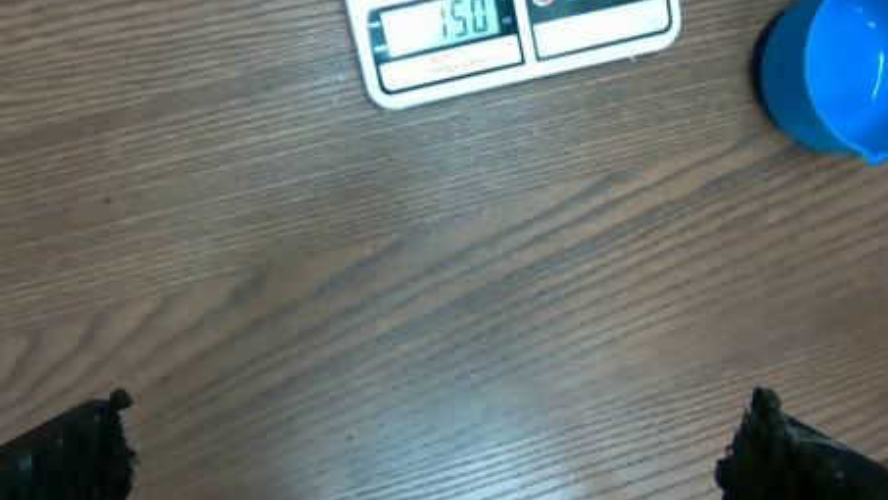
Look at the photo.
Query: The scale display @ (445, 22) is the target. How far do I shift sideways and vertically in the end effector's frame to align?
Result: right by 0.3 centimetres, up by 2.2 centimetres
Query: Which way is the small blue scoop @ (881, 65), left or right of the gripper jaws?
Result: right
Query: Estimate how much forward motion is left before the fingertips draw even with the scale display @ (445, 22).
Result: 22.9 centimetres
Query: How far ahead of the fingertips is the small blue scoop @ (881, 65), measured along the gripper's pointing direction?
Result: 25.6 centimetres
